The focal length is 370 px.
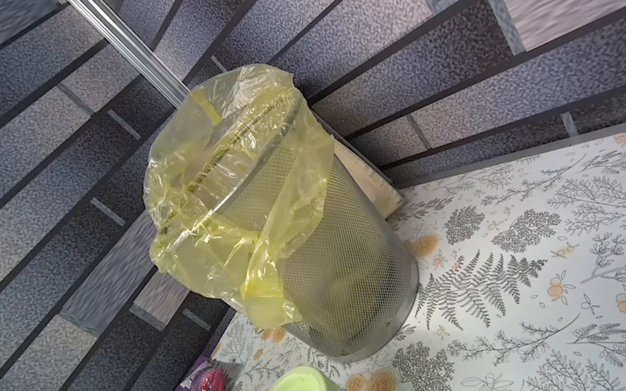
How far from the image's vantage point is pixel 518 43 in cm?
45.5

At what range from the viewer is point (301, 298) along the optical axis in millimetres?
382

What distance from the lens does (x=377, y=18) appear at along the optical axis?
0.524m

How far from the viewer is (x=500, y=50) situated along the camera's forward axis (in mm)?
470

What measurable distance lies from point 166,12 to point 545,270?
724 millimetres

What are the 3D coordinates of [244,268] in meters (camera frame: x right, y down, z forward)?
(-0.063, 0.065, 0.344)

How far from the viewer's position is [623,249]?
1.080 ft

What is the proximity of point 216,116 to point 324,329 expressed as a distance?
0.307m

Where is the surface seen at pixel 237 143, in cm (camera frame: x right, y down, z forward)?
(-10.7, -6.9, 54.2)

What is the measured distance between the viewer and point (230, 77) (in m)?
0.509

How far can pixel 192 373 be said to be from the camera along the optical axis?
2.227 feet

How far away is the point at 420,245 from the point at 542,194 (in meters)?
0.169

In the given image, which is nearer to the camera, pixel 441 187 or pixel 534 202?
pixel 534 202

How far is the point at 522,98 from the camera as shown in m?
0.497

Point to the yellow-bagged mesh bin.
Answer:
(344,273)

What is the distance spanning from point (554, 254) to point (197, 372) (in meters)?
0.591

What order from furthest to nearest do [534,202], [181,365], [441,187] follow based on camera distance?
[181,365], [441,187], [534,202]
